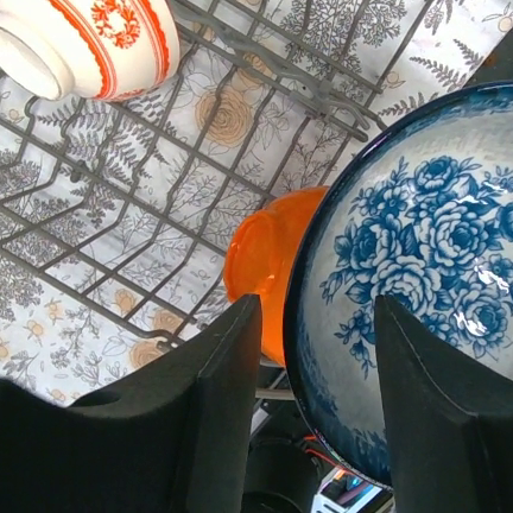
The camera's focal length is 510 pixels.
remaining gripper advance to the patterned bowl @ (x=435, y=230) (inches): 1.0
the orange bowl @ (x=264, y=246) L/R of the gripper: left
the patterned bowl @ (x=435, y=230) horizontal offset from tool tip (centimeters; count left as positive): -3.7
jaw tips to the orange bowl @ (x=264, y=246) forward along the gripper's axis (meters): 0.088
